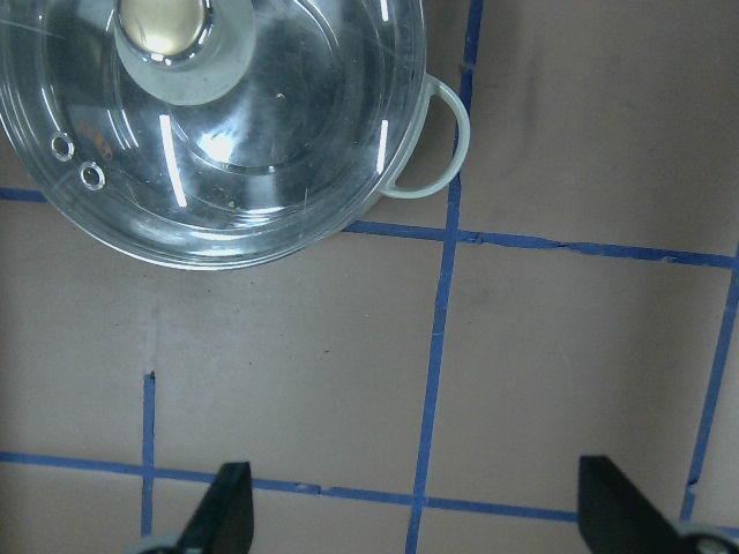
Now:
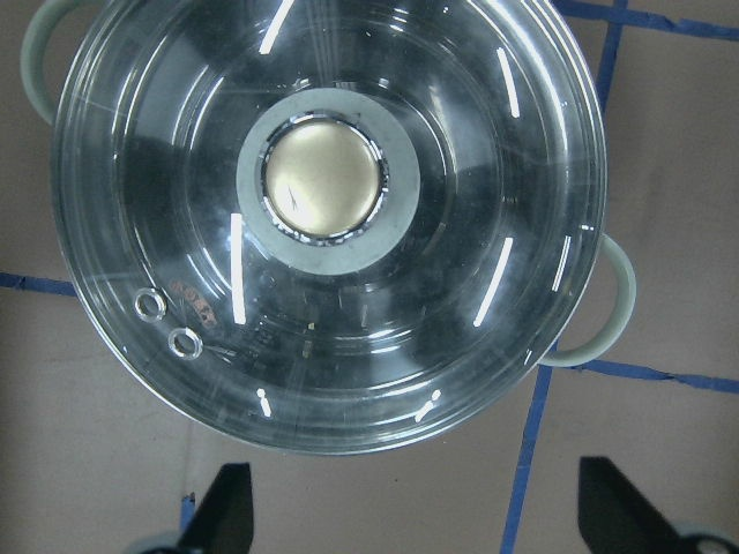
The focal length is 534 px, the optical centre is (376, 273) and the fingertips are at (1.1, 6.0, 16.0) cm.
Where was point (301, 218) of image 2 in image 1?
[149, 42]
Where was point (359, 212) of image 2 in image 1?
[193, 35]
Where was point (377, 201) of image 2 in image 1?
[205, 24]
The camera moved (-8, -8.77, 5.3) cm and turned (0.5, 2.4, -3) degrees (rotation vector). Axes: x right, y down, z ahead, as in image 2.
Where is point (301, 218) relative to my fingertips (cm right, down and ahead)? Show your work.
In image 1: (149, 42)
Lens distortion: small
Corrected for the turn = (149, 42) rotated by (-0.5, -2.4, 3) degrees = (136, 31)
Parallax in y = 31 − 218 = -187 px
Pixels from centre = 31 − 273 = -242 px
Depth = (focal length × move down − pixels from centre × move ahead) ÷ parallax = (534 × (-8.77) − (-242) × 5.3) ÷ (-187) = (-4683.18 − (-1282.6)) ÷ (-187) = -3400.58 ÷ (-187) = 18.2 cm
Right of the camera = (x − centre x) × depth ÷ focal length = (301 − 376) × 18.2 ÷ 534 = -2.6 cm
Down from the camera = (y − centre y) × depth ÷ focal length = (218 − 273) × 18.2 ÷ 534 = -1.9 cm
Offset = (right, down, depth) − fingertips = (-2.6, -1.9, 18.2) − (1.1, 6.0, 16.0) = (-3.7, -7.9, 2.2) cm
Would closing now pinch that exact spot? no
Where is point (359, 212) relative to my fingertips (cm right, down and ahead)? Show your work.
In image 1: (193, 35)
Lens distortion: small
Corrected for the turn = (193, 35) rotated by (-0.5, -2.4, 3) degrees = (181, 27)
Parallax in y = 27 − 212 = -185 px
Pixels from centre = 27 − 273 = -246 px
Depth = (focal length × move down − pixels from centre × move ahead) ÷ parallax = (534 × (-8.77) − (-246) × 5.3) ÷ (-185) = (-4683.18 − (-1303.8)) ÷ (-185) = -3379.38 ÷ (-185) = 18.3 cm
Right of the camera = (x − centre x) × depth ÷ focal length = (359 − 376) × 18.3 ÷ 534 = -0.6 cm
Down from the camera = (y − centre y) × depth ÷ focal length = (212 − 273) × 18.3 ÷ 534 = -2.1 cm
Offset = (right, down, depth) − fingertips = (-0.6, -2.1, 18.3) − (1.1, 6.0, 16.0) = (-1.7, -8.1, 2.3) cm
Would closing now pinch that exact spot? no
